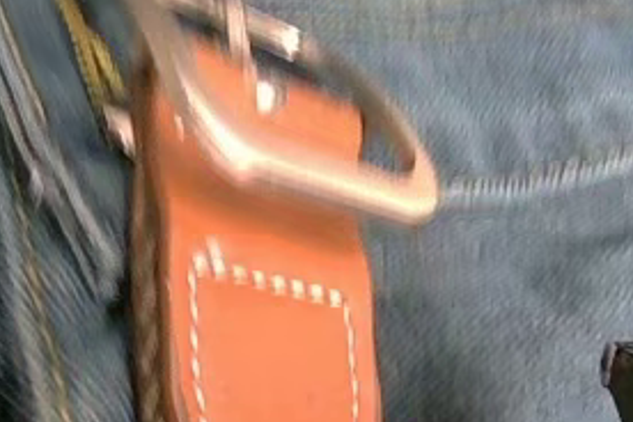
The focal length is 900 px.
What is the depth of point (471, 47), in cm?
15.7
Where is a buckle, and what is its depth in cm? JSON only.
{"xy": [251, 159], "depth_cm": 10.2}
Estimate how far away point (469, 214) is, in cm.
13.6
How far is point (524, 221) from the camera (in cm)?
14.0
